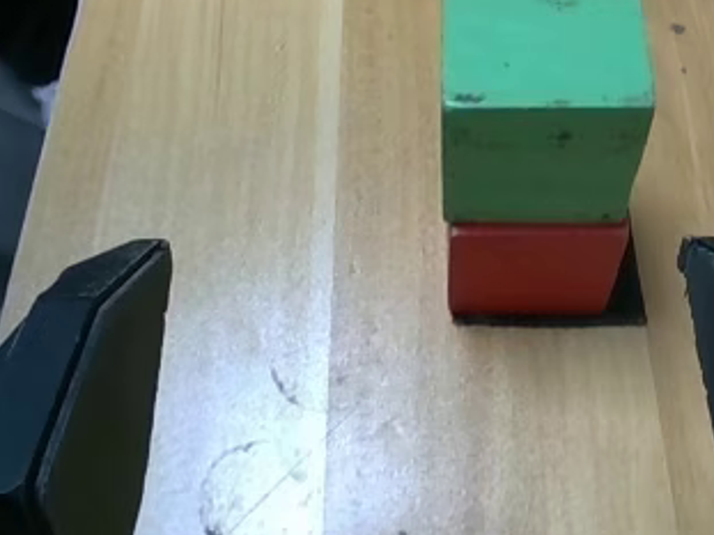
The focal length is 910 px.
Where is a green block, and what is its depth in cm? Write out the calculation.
Pixel: (545, 58)
Opposite edges: (444, 92), (653, 92)
Apparent size = 653 - 444 = 209 px
Real size: about 3.9 cm
Depth = focal length * real size / apparent size = 910 * 3.9 / 209 = 17.0 cm
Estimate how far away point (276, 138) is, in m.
0.269
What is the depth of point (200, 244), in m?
0.251
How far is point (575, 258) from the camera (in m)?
0.208
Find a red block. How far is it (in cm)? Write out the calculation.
Pixel: (506, 269)
Opposite edges: (448, 268), (618, 268)
Apparent size = 618 - 448 = 170 px
Real size: about 4.0 cm
Depth = focal length * real size / apparent size = 910 * 4.0 / 170 = 21.4 cm
